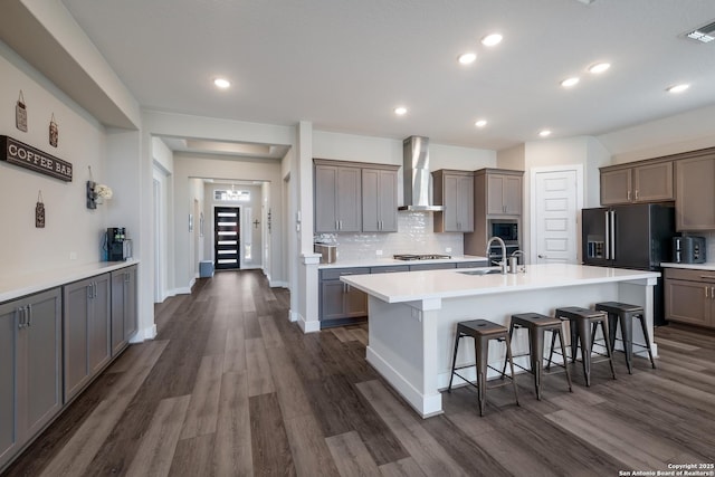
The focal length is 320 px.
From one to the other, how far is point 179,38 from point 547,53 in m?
3.04

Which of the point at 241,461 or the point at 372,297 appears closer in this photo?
the point at 241,461

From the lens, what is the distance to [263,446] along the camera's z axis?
1.94m

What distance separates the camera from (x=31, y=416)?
187cm

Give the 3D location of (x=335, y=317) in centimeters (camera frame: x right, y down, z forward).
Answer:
(-30, 108, 438)

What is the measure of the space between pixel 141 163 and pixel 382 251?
3.51 m

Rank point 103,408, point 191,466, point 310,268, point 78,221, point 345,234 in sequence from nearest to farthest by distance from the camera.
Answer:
point 191,466, point 103,408, point 78,221, point 310,268, point 345,234

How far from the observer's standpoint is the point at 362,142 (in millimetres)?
5133

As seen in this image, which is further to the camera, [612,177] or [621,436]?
[612,177]

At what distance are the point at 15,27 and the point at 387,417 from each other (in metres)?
3.42

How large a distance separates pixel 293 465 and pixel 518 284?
1.97 metres

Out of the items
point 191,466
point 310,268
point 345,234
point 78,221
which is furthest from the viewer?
point 345,234

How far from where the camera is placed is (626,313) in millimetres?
2877

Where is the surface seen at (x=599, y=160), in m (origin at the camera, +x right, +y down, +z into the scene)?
(3.87, -1.25, 5.16)

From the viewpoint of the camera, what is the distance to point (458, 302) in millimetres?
2631

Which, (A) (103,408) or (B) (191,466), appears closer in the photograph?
(B) (191,466)

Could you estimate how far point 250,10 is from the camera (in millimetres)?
2213

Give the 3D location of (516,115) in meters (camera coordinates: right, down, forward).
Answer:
(2.11, -1.63, 4.27)

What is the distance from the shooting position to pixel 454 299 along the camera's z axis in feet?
8.57

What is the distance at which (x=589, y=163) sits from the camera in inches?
200

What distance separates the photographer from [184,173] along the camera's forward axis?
6598 millimetres

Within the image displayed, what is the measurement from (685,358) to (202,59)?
5370 mm

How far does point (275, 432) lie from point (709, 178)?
5551mm
